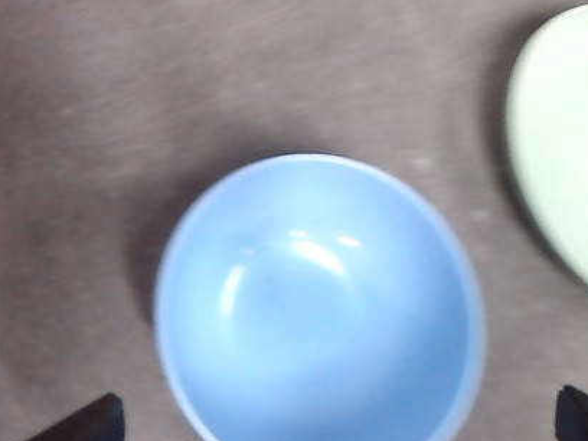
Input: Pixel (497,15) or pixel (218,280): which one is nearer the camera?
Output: Pixel (218,280) is closer.
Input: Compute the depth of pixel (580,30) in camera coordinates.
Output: I'd estimate 15.7 inches.
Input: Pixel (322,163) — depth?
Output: It's about 11.2 inches away.
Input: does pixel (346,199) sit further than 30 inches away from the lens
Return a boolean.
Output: false
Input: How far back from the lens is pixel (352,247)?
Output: Maybe 12.3 inches.
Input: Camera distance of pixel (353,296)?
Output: 12.3 inches, roughly.
